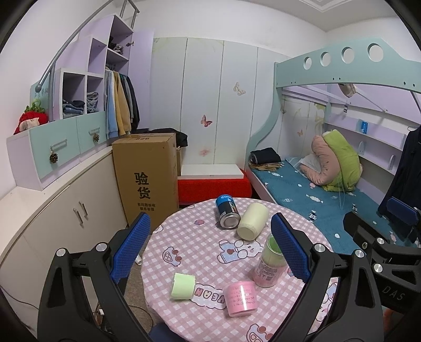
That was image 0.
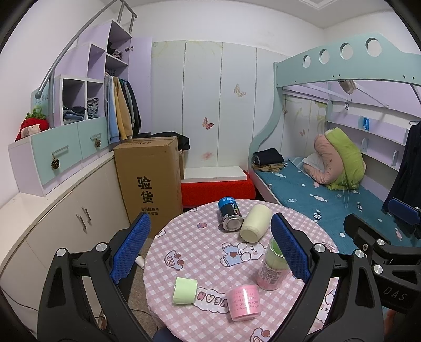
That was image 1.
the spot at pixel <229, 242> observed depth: 42.7 cm
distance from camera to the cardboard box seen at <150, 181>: 109.0 cm
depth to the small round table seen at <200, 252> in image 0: 39.0 cm
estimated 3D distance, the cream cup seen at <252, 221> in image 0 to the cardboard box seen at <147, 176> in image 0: 87.4 cm
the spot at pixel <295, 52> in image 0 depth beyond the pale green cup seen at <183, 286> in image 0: 117.5 cm
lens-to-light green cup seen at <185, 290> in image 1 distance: 23.5 cm
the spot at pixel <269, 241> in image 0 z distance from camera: 27.2 cm
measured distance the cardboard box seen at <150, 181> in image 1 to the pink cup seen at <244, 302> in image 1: 101.7 cm
